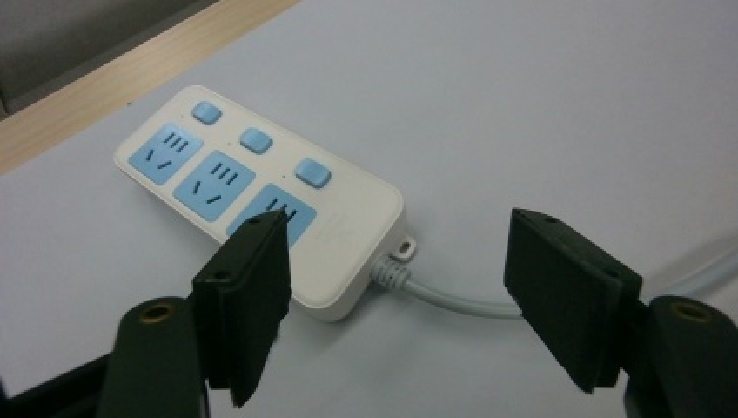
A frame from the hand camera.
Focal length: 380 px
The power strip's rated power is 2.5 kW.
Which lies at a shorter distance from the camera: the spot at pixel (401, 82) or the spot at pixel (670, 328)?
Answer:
The spot at pixel (670, 328)
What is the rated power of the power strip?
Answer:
2.5 kW
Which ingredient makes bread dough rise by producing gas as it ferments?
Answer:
Yeast
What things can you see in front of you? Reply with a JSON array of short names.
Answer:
["power strip", "power cable", "table", "gripper fingers"]
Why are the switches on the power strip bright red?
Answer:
The switches aren't red; they are light blue.
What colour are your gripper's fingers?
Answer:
My gripper's fingers are black.
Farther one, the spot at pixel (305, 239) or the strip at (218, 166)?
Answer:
The strip at (218, 166)
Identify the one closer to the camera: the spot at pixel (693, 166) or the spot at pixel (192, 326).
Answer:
The spot at pixel (192, 326)
